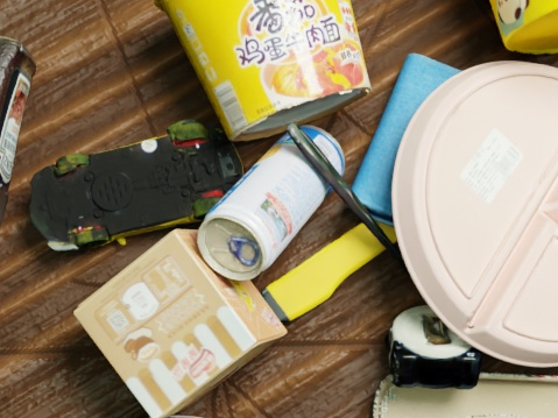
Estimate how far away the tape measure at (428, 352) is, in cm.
77.8
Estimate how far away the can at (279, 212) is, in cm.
74.3
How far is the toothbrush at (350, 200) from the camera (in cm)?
76.7
